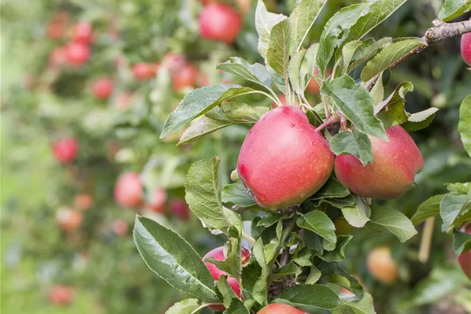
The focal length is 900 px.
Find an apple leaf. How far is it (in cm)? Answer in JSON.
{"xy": [200, 104], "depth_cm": 65.4}
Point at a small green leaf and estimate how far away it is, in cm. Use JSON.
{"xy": [173, 258], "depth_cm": 67.3}
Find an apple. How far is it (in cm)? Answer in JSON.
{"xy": [284, 159], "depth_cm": 65.5}
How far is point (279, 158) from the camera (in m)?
0.655
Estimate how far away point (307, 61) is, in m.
0.712
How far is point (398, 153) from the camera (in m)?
0.664
